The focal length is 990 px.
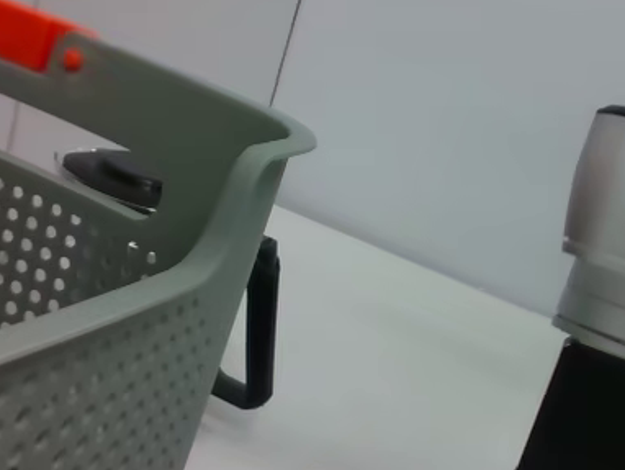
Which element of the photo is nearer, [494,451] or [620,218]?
[620,218]

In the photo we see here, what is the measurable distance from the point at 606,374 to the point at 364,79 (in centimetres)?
60.4

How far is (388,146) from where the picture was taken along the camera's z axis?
35.47 inches

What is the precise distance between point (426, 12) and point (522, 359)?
31.2cm

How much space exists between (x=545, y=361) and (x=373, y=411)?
0.225m

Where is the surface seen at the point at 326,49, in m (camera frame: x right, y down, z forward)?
(0.013, -0.166, 0.904)

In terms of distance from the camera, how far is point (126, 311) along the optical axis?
25.8 centimetres

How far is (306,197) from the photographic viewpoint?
37.01 inches

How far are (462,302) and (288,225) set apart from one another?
17.4 centimetres

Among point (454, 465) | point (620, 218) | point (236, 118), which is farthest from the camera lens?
point (454, 465)

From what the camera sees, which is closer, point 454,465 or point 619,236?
point 619,236

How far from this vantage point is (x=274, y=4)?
90.9 centimetres

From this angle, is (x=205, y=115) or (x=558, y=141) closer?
(x=205, y=115)

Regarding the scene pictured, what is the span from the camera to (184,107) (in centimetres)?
39.5

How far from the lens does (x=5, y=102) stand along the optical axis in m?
0.630

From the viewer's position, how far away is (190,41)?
94.5cm

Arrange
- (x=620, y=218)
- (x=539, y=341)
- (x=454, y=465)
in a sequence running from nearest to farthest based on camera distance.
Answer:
1. (x=620, y=218)
2. (x=454, y=465)
3. (x=539, y=341)

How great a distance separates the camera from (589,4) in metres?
0.814

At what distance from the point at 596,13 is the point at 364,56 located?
203 millimetres

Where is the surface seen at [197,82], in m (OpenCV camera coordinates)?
(-0.045, -0.059, 0.393)

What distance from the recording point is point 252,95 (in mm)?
934

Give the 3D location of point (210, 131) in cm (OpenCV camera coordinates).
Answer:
(-4.0, -4.0, 39.1)

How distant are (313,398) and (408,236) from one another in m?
0.344
